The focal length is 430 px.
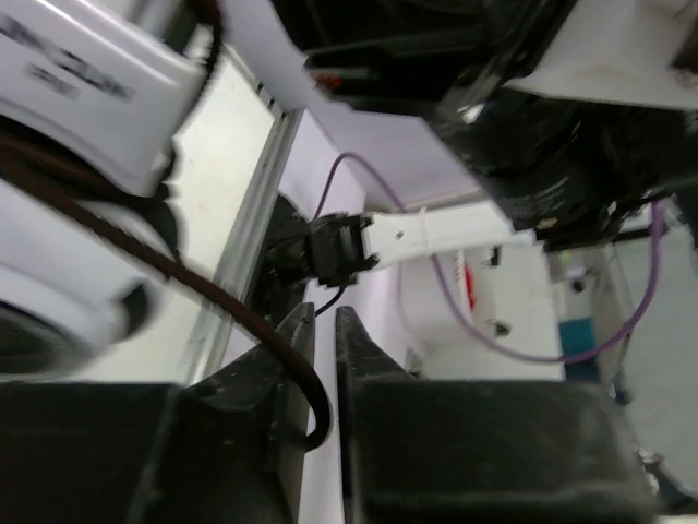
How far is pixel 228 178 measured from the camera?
53.4 centimetres

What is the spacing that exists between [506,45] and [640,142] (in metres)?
0.09

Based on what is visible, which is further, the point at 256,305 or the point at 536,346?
the point at 536,346

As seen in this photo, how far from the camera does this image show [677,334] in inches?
80.56

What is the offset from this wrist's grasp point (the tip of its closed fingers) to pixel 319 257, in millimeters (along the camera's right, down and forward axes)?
(-21, -27, 360)

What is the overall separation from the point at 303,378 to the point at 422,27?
0.10 meters

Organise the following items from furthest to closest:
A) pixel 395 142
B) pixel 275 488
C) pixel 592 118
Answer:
pixel 395 142
pixel 592 118
pixel 275 488

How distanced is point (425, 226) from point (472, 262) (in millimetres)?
677

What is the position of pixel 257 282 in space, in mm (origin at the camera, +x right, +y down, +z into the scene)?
(-104, 20, 539)

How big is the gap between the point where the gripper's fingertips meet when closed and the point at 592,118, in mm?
142

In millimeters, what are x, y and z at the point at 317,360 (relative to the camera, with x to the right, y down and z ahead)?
(-34, 142, 643)

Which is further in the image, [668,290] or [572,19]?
[668,290]

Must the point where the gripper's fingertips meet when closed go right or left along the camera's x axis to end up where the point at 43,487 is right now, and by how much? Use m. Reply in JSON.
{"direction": "left", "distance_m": 0.016}

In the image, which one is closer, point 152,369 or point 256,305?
point 152,369

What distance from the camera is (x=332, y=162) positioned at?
77.5 centimetres

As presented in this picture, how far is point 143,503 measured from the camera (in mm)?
35

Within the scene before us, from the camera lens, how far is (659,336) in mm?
2073

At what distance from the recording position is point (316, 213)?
694mm

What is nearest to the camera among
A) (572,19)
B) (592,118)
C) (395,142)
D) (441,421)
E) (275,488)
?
(441,421)

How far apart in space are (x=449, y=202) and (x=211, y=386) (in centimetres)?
79.7

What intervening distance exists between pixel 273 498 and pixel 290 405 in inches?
0.84

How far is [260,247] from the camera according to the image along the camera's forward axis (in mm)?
553

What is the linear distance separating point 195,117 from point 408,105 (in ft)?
1.38

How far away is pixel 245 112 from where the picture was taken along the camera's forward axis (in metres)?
0.59

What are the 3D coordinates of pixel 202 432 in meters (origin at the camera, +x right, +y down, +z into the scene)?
(-0.015, 0.018, 0.046)

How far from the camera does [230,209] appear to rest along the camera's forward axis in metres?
0.53

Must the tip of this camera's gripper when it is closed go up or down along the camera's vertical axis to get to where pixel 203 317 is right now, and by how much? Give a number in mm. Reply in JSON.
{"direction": "down", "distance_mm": 39}
